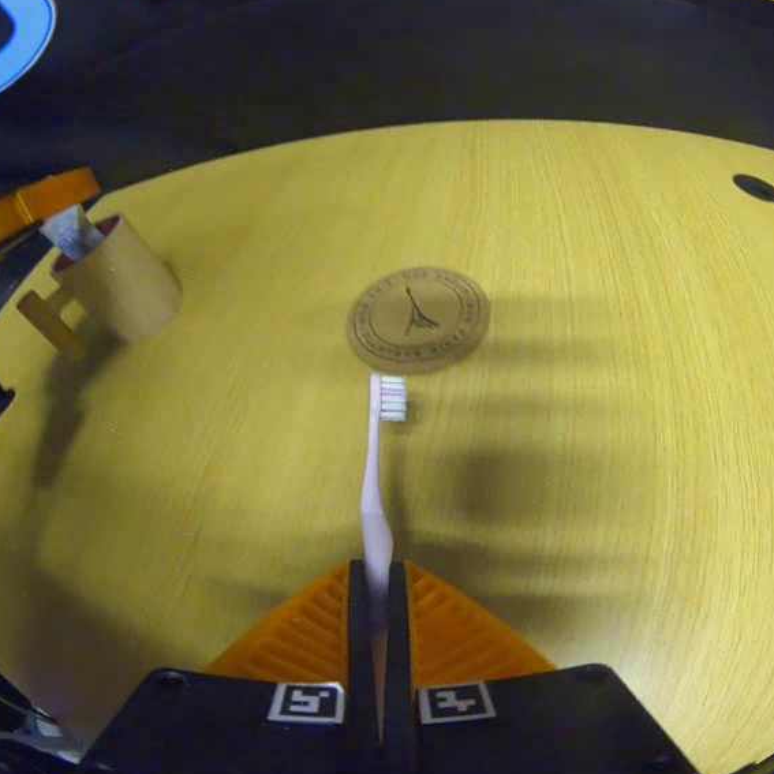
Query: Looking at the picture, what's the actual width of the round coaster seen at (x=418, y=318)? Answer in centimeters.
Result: I'd put it at 10.1 cm.
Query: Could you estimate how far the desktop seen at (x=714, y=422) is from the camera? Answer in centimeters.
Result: I'd estimate 19.1 cm.
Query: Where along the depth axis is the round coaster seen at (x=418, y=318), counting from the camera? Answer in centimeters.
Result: Maybe 29.3 cm.
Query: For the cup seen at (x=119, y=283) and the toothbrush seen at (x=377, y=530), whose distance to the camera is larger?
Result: The cup.
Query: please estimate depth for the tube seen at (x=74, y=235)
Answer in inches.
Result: It's about 11.3 in away.
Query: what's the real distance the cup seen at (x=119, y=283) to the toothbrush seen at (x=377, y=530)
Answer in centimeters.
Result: That's roughly 29.8 cm.
